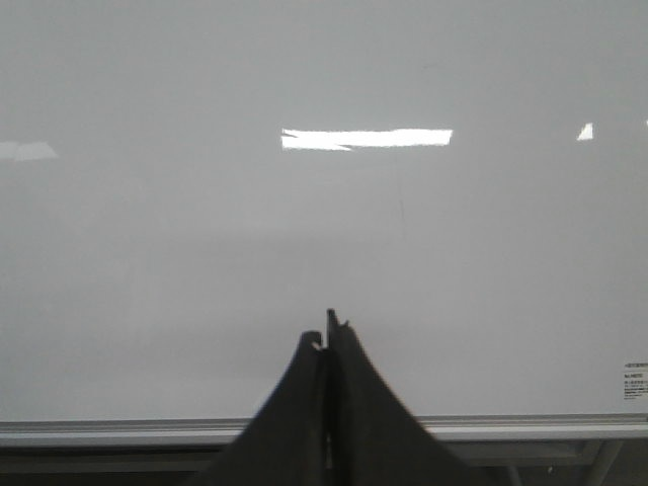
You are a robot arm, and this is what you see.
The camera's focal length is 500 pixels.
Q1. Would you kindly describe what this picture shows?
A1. A large, smooth, pale panel resembling a whiteboard fills most of the view, with bright reflections across its upper part, a rail along its lower edge and a dark pointed shape in front.

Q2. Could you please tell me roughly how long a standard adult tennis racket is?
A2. About 68 to 69 cm

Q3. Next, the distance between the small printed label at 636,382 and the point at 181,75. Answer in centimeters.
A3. About 38.6 centimeters apart.

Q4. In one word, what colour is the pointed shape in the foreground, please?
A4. Black

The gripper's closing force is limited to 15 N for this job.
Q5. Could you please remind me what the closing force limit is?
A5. 15 N

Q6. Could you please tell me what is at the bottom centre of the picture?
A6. It looks like the dark, pointed fingers of a gripper, pressed close together.

